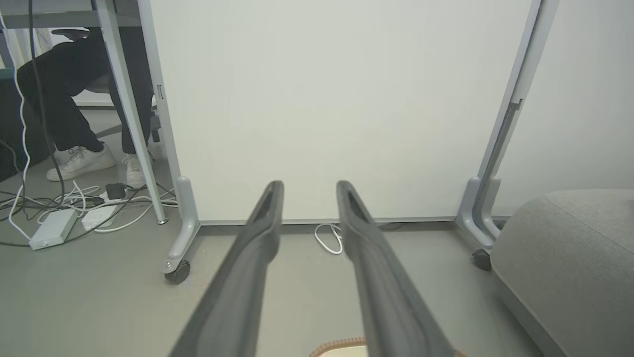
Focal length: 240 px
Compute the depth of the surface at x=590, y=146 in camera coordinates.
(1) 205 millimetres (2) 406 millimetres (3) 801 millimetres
3
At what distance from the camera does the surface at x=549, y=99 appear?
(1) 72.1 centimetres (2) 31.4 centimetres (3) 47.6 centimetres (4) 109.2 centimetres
1
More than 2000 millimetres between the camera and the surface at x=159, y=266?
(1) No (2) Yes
1
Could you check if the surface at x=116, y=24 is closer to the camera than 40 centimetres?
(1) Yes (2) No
2
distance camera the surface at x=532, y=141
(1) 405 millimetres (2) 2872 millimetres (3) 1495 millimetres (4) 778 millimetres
4
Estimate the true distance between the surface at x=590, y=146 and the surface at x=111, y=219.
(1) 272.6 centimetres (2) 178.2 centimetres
2
